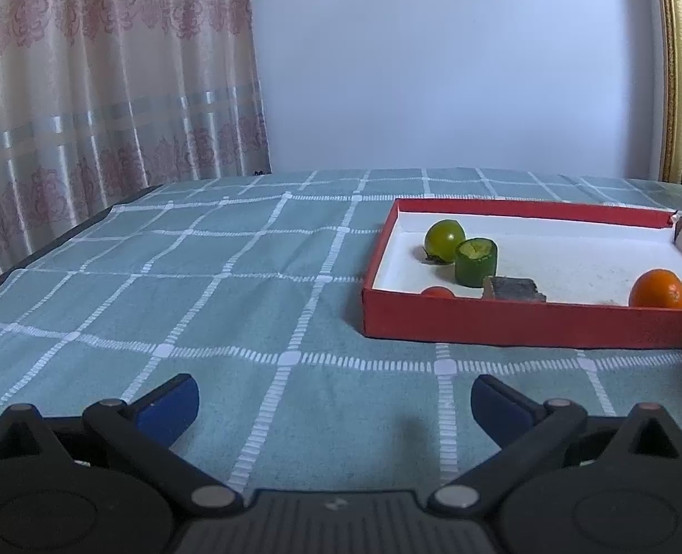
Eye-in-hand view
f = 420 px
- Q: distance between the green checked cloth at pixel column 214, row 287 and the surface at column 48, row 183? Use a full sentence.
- The segment joining the green checked cloth at pixel column 214, row 287 and the surface at column 48, row 183 has a length of 69.5 centimetres.
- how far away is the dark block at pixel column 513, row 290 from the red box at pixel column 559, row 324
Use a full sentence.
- The red box at pixel column 559, row 324 and the dark block at pixel column 513, row 290 sit about 3.5 centimetres from each other.
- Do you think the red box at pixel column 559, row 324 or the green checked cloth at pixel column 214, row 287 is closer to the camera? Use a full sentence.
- Between the green checked cloth at pixel column 214, row 287 and the red box at pixel column 559, row 324, the nearer to the camera turns out to be the red box.
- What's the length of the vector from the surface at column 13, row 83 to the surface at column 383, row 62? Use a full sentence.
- A string stretched from the surface at column 13, row 83 to the surface at column 383, row 62 would measure 94.5 centimetres.
